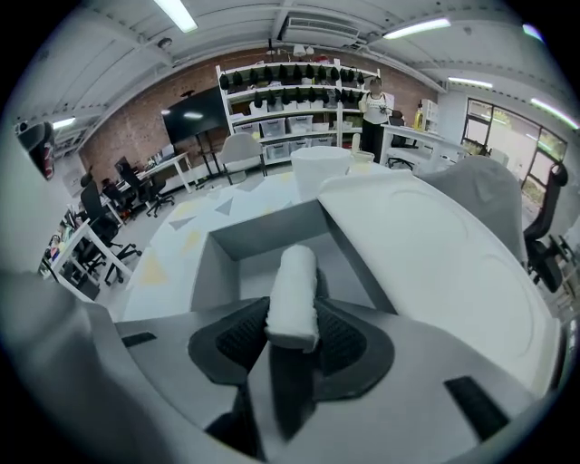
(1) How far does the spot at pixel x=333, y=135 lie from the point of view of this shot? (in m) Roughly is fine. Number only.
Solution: 2.5
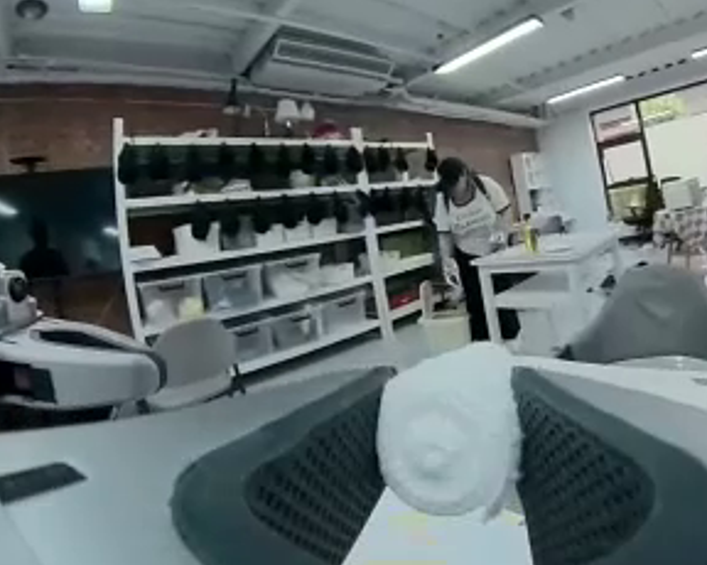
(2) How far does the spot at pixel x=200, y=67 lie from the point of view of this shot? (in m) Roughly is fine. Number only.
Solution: 3.3
